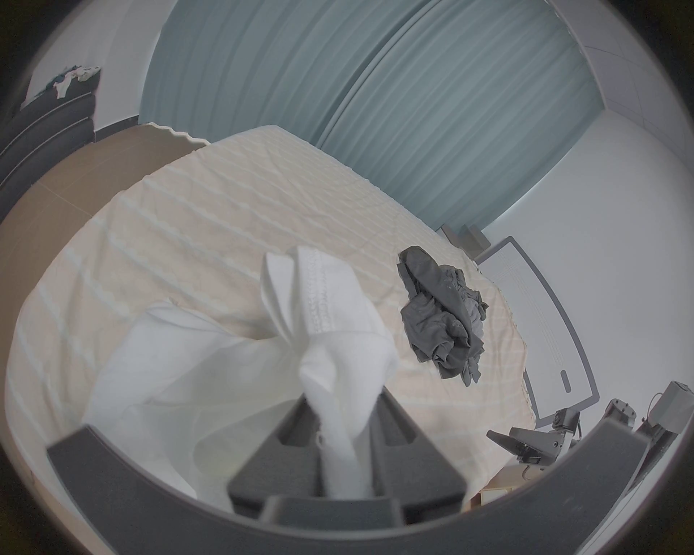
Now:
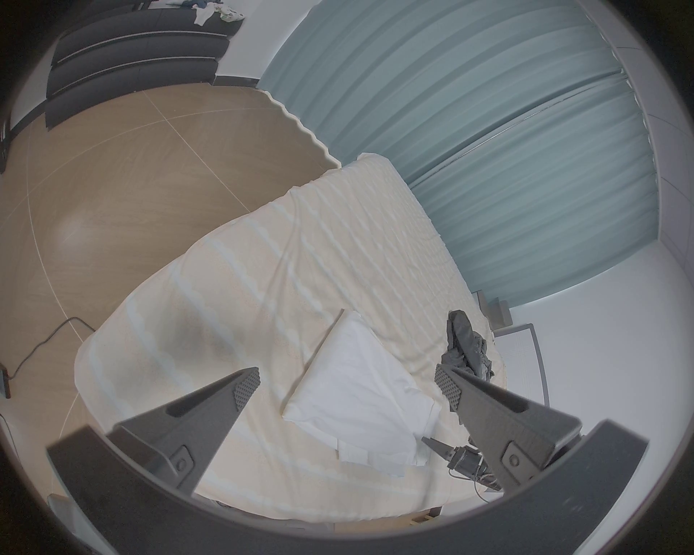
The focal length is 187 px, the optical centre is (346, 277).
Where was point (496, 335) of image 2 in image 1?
[478, 262]
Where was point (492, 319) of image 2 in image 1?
[467, 248]
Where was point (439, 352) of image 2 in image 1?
[392, 308]
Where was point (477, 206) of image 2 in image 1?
[399, 135]
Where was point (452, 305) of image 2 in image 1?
[402, 245]
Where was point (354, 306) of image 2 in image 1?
[187, 293]
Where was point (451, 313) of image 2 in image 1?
[401, 254]
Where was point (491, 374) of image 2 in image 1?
[485, 306]
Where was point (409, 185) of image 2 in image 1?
[318, 144]
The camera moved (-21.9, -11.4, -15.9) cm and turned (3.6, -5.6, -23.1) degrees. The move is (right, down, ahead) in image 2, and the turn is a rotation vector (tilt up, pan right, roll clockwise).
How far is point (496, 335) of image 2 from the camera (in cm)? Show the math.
Same point in image 1: (478, 262)
Lens distortion: too large to triangulate
Estimated depth: about 159.0 cm
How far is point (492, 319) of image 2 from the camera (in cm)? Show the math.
Same point in image 1: (467, 248)
Lens distortion: too large to triangulate
Estimated depth: about 168.3 cm
